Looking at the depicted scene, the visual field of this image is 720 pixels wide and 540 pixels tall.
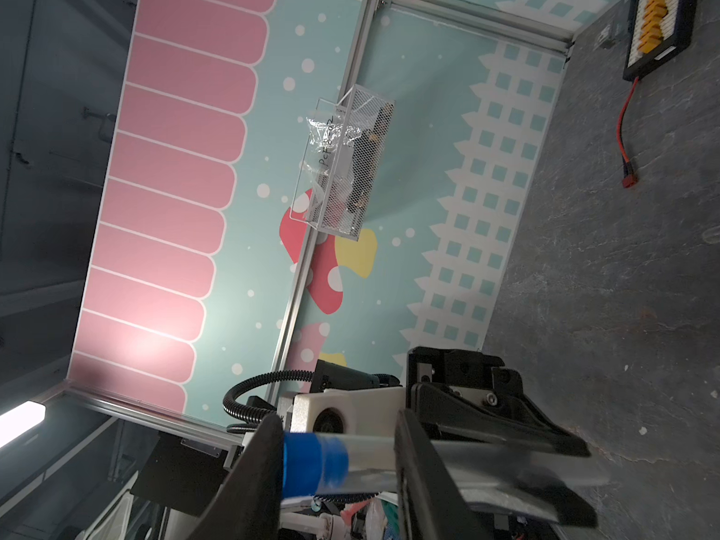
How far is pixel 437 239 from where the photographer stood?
747 mm

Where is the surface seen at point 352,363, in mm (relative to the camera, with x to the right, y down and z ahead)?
(-22, 210, 767)

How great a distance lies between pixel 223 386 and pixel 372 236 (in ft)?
1.65

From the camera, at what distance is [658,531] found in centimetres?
30.5

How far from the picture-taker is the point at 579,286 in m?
0.46

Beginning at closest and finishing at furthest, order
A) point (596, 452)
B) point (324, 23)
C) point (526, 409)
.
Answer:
point (526, 409), point (596, 452), point (324, 23)

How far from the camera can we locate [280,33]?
0.68m

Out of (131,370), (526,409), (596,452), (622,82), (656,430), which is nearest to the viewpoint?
(526,409)

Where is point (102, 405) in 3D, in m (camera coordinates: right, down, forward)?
(-0.648, 0.316, 0.742)

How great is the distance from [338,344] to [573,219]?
0.52 metres

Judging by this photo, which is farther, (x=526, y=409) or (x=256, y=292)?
(x=256, y=292)

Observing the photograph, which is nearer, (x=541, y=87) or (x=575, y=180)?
(x=575, y=180)

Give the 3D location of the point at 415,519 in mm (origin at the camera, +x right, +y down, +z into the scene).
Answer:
(13, 57, 80)

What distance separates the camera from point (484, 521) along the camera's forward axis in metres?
0.43

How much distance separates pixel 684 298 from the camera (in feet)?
1.08

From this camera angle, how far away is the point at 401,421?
97 mm

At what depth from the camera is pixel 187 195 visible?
711 millimetres

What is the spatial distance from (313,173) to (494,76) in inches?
18.08

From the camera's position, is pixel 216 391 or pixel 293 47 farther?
pixel 216 391

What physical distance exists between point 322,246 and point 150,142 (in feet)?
1.54

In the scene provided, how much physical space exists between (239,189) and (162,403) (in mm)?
537

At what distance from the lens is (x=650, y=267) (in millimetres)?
371

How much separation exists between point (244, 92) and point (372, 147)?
0.35 metres
